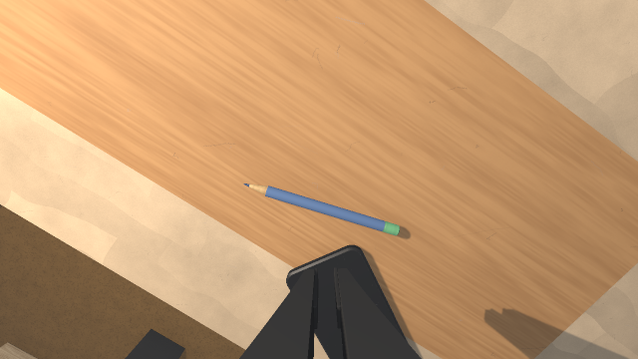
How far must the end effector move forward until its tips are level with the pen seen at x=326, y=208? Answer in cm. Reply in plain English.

To be level with the pen seen at x=326, y=208, the gripper must still advance 8.3 cm.

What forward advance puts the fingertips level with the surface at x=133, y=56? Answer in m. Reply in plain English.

Measured along the approach axis, the fingertips are short of the surface at x=133, y=56 by 0.095 m.

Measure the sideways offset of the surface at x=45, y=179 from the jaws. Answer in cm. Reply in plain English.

The left-right offset of the surface at x=45, y=179 with respect to the end effector is 23.2 cm left.

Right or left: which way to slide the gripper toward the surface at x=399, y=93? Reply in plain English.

The surface at x=399, y=93 is positioned to the gripper's right.

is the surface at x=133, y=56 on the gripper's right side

no

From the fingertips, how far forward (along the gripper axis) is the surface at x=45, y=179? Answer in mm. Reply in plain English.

The gripper's remaining advance to be level with the surface at x=45, y=179 is 99 mm.

